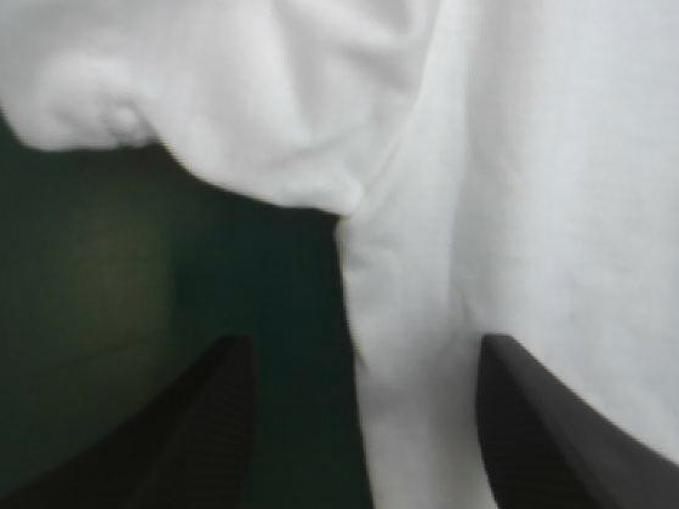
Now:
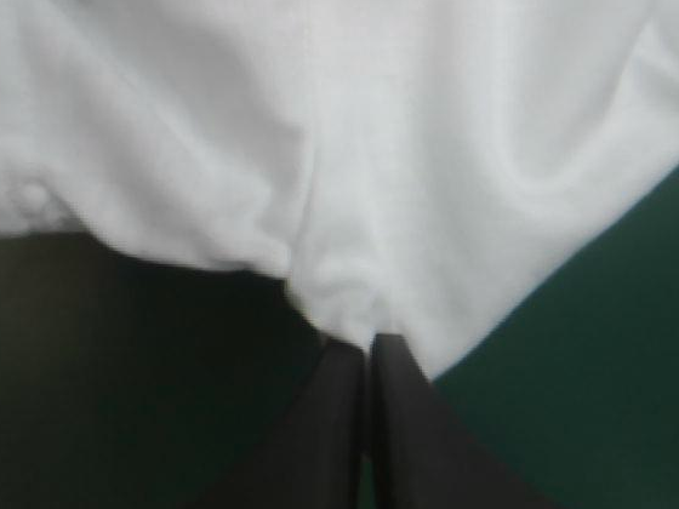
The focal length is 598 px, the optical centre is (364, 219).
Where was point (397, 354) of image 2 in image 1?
on the gripper
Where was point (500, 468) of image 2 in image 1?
on the gripper
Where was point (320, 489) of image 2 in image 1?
on the gripper
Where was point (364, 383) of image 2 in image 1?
on the gripper
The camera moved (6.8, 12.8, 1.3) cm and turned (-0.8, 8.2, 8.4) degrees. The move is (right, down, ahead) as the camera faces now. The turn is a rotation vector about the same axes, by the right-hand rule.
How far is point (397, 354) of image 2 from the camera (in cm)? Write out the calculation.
Same point in image 1: it moves with the camera, so can't triangulate
Depth ≈ 10.5 cm
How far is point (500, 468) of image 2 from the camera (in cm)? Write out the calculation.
Same point in image 1: it moves with the camera, so can't triangulate
Depth ≈ 7.3 cm
